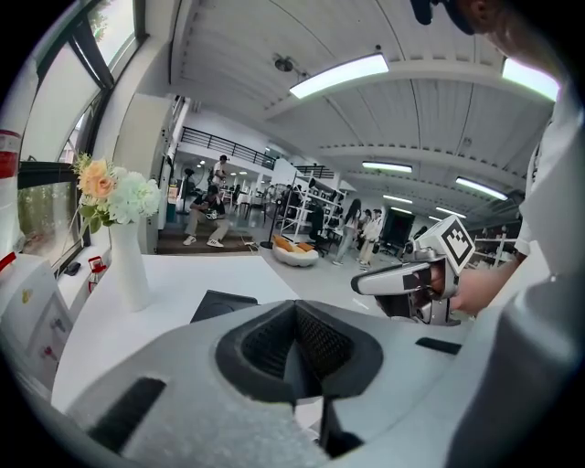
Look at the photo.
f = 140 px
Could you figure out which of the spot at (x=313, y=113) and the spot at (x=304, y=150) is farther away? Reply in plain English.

It would be the spot at (x=304, y=150).

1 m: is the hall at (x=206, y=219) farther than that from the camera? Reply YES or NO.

YES

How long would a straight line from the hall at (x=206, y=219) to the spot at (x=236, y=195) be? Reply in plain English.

~2.28 m

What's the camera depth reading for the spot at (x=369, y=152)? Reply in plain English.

2.74 m.

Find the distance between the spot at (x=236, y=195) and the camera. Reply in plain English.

Its depth is about 4.25 m.

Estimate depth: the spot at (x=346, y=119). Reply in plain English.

I'd estimate 2.03 m.

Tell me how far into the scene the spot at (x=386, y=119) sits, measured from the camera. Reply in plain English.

The camera is 1.64 m from the spot at (x=386, y=119).

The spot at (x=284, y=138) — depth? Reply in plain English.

Somewhere near 3.06 m.

